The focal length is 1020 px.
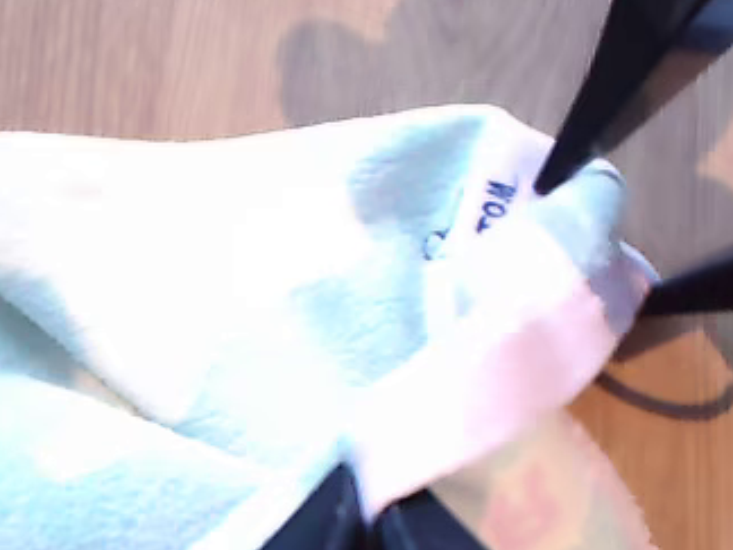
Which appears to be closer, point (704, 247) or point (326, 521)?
point (326, 521)

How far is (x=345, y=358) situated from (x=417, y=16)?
0.336ft

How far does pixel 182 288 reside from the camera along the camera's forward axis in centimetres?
24.0

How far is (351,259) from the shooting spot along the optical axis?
0.251m

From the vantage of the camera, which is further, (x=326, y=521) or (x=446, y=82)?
(x=446, y=82)

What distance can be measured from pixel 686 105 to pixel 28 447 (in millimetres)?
195

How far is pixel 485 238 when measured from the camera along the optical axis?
0.813 feet

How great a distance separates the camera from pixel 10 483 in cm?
21.4

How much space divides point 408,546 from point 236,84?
185mm

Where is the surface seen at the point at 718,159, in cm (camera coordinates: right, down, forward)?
(9.6, -3.2, 28.4)

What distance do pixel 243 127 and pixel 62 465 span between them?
99 millimetres

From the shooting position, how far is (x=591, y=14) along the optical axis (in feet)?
0.958

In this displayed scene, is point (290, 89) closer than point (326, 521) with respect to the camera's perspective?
No

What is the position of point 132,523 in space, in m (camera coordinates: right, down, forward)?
(-0.048, 0.051, 0.208)

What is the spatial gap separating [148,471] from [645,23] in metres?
0.136

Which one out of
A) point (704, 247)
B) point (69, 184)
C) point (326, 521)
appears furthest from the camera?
point (704, 247)

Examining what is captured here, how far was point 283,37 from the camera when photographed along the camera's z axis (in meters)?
0.275

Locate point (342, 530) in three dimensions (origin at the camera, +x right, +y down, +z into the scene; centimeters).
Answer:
(-0.3, 2.8, 11.0)

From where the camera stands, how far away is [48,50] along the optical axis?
10.40 inches

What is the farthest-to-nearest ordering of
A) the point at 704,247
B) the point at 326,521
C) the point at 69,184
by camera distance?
the point at 704,247 > the point at 69,184 > the point at 326,521

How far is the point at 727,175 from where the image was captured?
0.283 metres

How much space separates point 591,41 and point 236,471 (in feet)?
0.517

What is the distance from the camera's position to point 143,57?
267 mm
